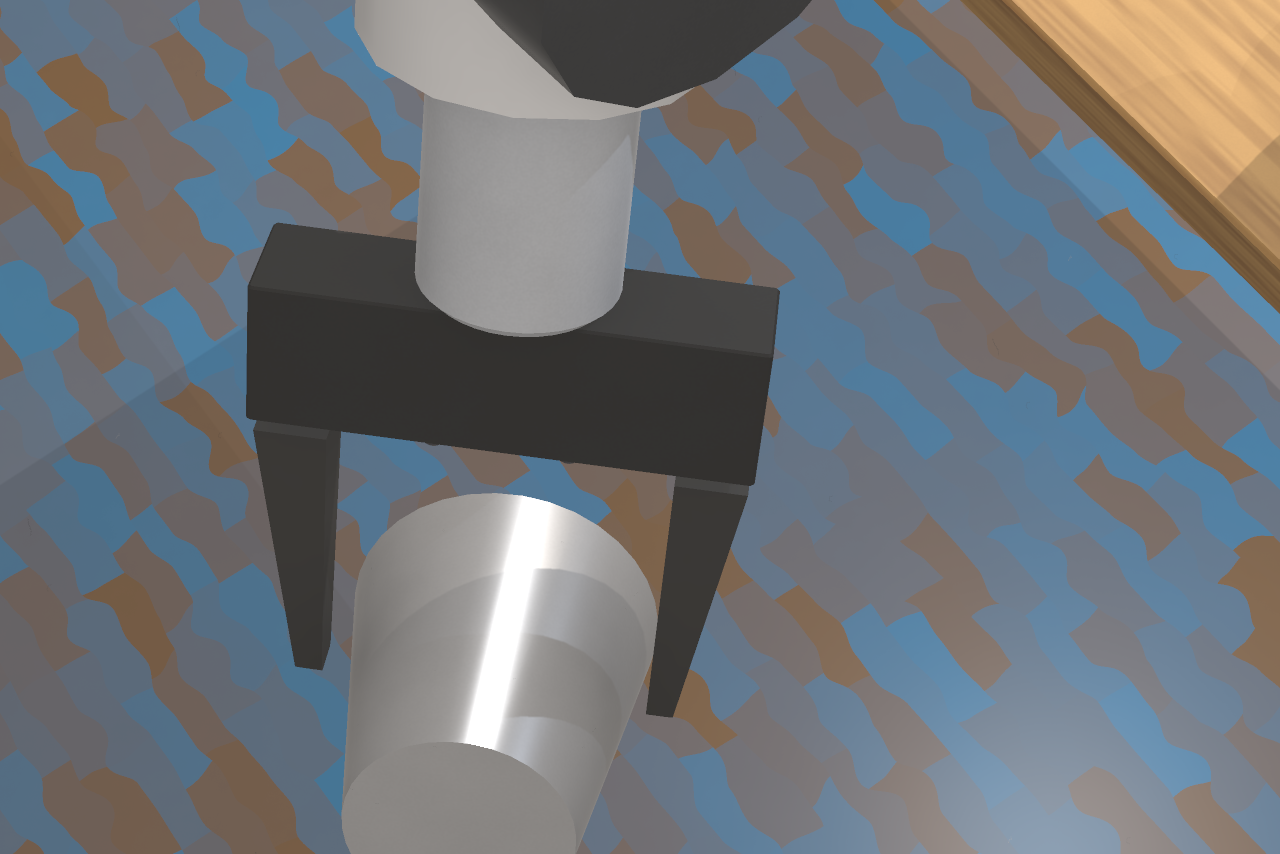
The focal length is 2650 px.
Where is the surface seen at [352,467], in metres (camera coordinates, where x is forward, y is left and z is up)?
(1.961, 0.213, -0.030)

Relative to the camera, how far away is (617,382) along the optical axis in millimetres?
642

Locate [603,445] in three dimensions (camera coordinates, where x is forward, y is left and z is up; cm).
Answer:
(65.3, 0.9, -0.5)

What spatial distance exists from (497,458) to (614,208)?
1.340m

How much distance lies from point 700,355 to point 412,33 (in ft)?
0.364

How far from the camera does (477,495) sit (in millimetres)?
740

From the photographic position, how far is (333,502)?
27.33 inches

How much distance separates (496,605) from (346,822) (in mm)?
69

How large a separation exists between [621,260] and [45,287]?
1.500 meters

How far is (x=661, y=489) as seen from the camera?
1929 mm

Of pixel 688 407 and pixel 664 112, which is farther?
pixel 664 112

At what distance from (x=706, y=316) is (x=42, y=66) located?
162.1cm

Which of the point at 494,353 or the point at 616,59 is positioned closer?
the point at 616,59

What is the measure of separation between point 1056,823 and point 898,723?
0.127 m

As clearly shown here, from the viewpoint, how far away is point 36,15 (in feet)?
7.179

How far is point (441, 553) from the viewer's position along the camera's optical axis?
0.726m

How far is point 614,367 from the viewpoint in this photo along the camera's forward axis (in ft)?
2.098

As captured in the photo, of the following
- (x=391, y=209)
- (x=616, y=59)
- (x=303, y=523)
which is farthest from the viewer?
(x=391, y=209)

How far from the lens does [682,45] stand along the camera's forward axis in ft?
1.867

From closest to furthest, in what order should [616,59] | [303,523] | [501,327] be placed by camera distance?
[616,59], [501,327], [303,523]

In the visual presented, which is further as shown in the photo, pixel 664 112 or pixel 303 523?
pixel 664 112

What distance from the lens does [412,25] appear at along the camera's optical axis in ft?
1.884

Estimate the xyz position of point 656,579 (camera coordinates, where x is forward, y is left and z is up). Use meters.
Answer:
(1.895, -0.012, -0.109)
